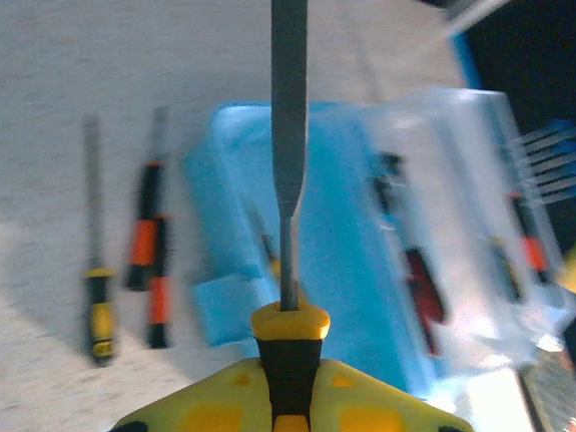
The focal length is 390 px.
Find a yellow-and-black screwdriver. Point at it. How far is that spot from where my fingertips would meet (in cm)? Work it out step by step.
Where the fingertips would meet: pixel (290, 383), depth ≈ 9.3 cm
Yellow-and-black screwdriver: pixel (99, 316), depth ≈ 23.8 cm
Ahead = object depth − fingertip depth = 23.8 − 9.3 = 14.5 cm
Right of the fingertips ≈ -11.5 cm
Down from the fingertips ≈ 1.3 cm
Distance = √(ahead² + right² + down²) = √(14.5² + (-11.5)² + 1.3²) = 18.6 cm
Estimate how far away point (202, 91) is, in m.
0.34
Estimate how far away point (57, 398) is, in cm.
22.7
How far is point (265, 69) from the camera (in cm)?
38.7
